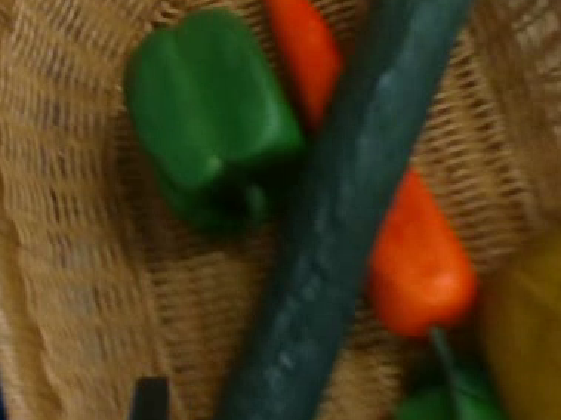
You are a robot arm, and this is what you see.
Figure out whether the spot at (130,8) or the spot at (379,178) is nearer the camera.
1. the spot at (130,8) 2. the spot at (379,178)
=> 2
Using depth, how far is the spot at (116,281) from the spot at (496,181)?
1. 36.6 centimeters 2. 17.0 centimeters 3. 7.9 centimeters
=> 2
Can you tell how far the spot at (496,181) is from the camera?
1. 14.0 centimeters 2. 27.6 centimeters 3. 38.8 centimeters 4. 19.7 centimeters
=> 3
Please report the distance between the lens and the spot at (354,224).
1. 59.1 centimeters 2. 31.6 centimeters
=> 2
